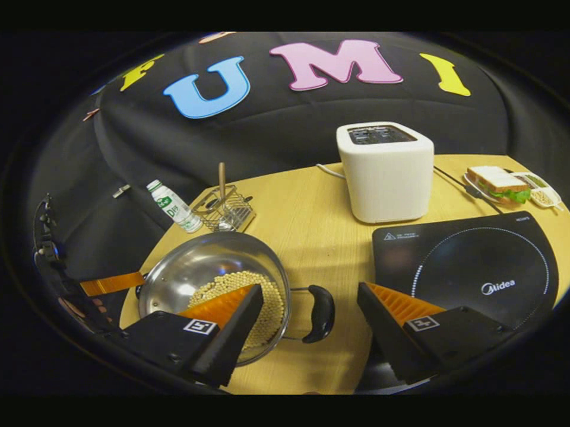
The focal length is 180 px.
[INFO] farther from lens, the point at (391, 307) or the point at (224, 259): the point at (224, 259)
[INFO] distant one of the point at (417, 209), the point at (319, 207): the point at (319, 207)
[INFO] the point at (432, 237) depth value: 6.3 inches
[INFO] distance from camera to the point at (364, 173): 7.8 inches
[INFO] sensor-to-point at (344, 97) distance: 15.7 inches
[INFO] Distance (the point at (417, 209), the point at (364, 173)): 4.2 inches
